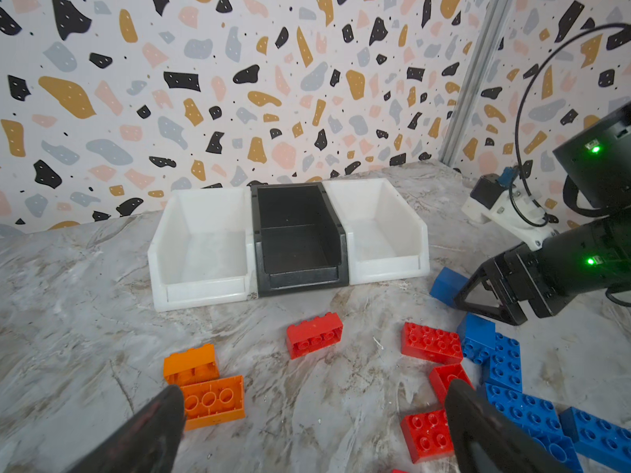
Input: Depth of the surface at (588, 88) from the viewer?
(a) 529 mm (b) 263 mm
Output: (a)
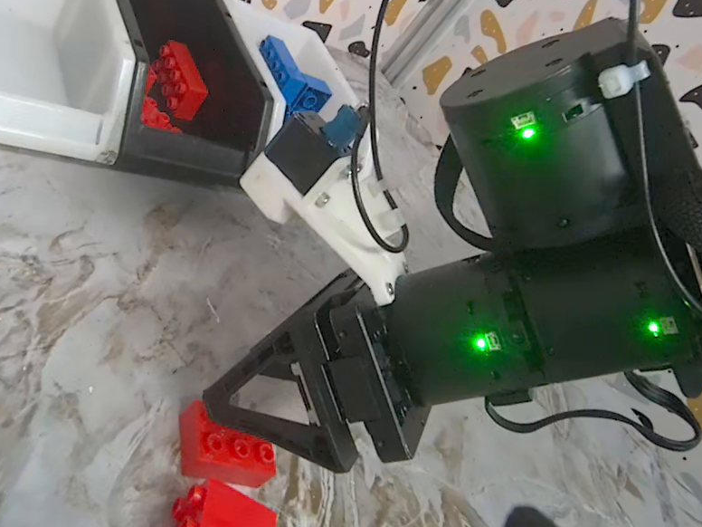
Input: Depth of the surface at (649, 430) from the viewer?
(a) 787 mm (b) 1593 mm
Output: (a)
